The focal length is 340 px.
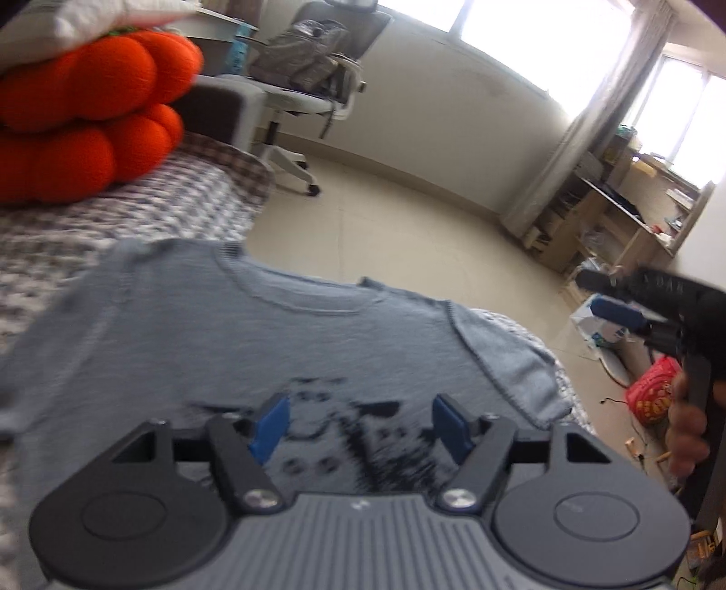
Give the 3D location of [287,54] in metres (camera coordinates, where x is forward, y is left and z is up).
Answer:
(1.036, 0.289, 1.071)

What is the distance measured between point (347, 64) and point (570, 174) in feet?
5.356

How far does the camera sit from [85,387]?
17.1 cm

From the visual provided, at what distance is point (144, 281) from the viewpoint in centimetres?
25.3

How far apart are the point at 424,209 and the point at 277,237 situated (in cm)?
107.7

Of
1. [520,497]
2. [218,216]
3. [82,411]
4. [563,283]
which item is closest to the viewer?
[520,497]

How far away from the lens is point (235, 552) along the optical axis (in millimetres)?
44

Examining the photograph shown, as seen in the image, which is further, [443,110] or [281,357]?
[443,110]

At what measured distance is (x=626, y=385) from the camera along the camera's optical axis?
1365 mm

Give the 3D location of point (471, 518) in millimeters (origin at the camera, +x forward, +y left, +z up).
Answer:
(54, -21, -37)

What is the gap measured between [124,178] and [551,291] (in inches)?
82.99

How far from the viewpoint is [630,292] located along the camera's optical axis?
0.184 metres

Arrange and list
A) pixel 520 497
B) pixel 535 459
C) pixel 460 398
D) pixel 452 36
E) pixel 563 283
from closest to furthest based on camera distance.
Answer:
pixel 520 497
pixel 535 459
pixel 460 398
pixel 452 36
pixel 563 283

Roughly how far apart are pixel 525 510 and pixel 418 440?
20.9 cm

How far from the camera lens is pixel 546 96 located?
1649 mm

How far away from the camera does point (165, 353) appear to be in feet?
0.722

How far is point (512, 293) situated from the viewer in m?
1.568

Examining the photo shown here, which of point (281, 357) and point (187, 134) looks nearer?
point (281, 357)

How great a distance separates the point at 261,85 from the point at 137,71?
0.953 m

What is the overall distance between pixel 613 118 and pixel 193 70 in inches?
102.33

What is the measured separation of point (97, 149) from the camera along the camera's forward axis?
0.988ft

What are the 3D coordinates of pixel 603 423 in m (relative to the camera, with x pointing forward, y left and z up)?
(1.096, -1.006, -0.424)

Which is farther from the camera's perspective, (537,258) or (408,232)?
(537,258)
